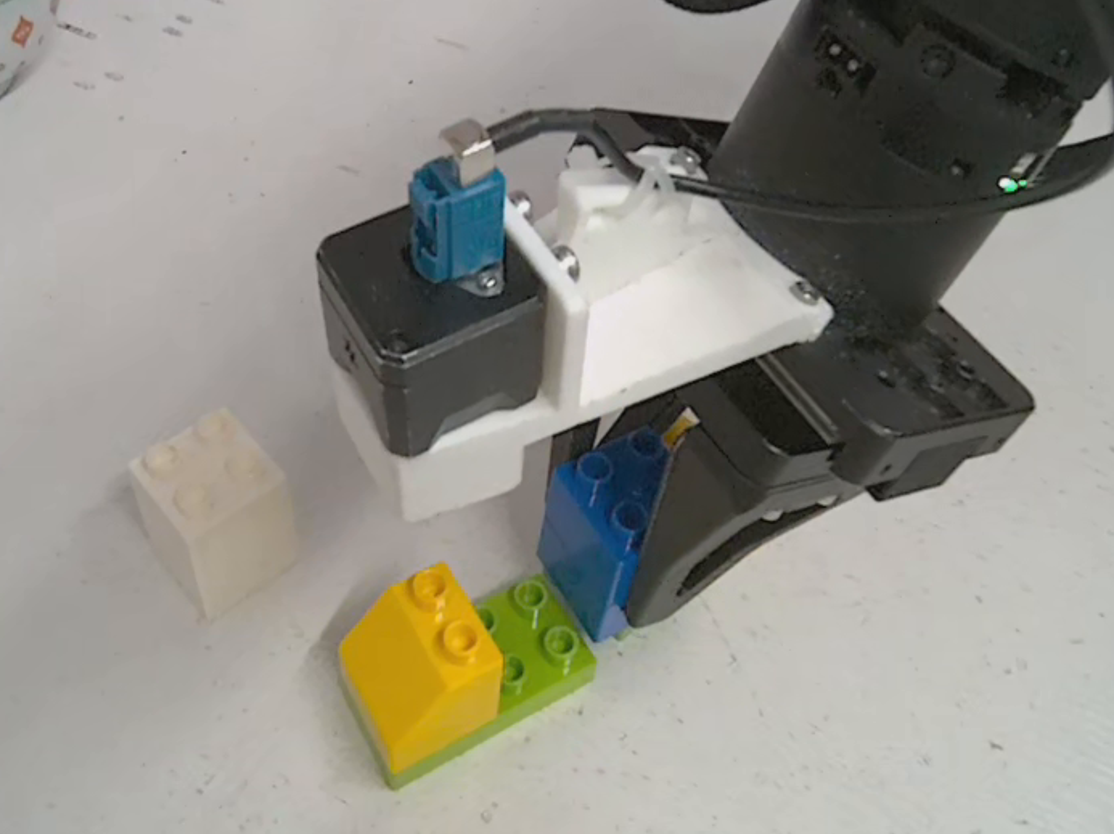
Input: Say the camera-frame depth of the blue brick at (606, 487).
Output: Around 0.275 m
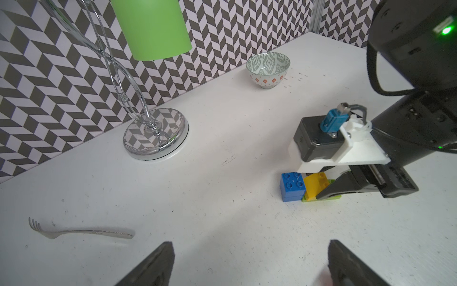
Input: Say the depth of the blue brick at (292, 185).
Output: Around 0.245 m
